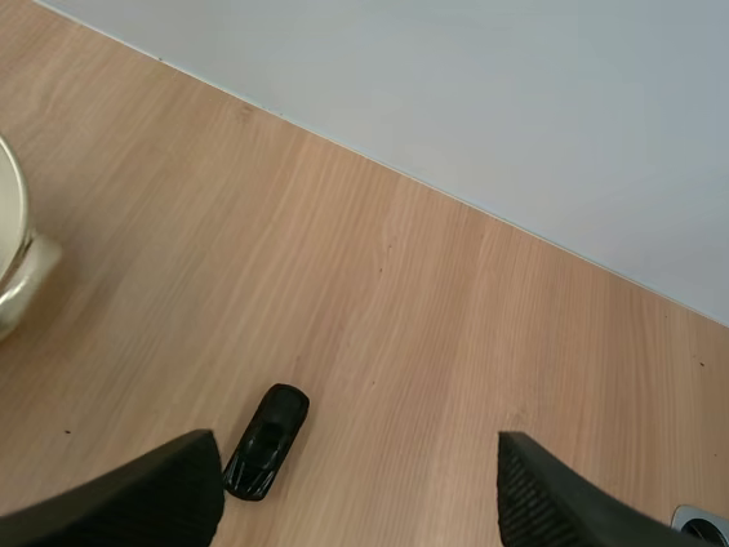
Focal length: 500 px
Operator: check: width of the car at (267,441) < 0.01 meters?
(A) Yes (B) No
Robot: B
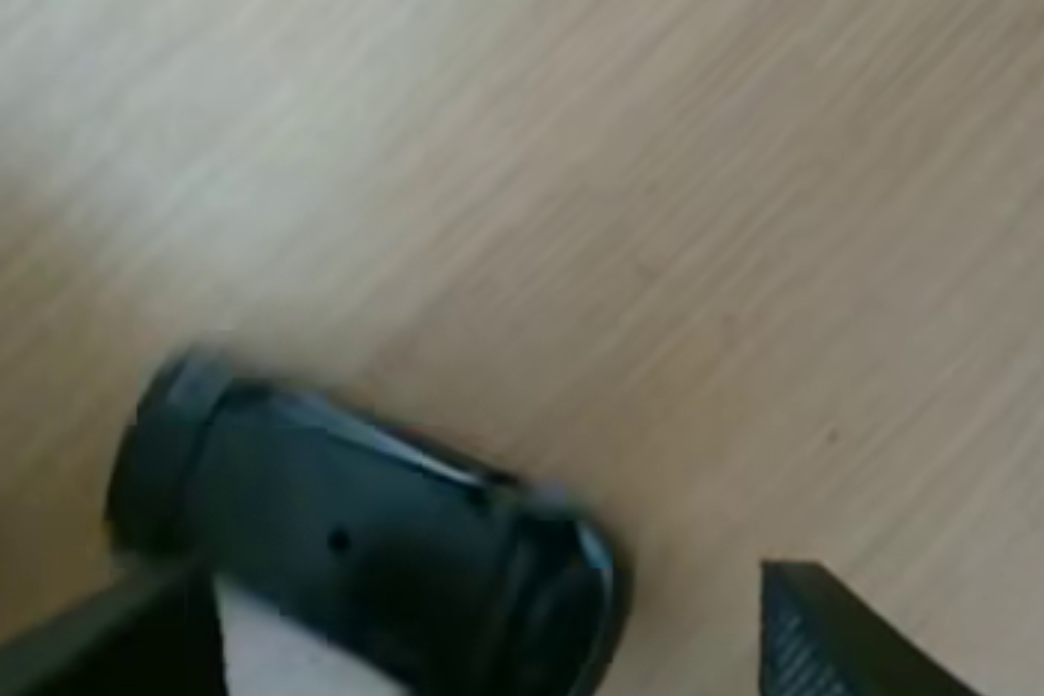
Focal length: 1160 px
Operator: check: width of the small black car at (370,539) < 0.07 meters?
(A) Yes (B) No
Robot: A
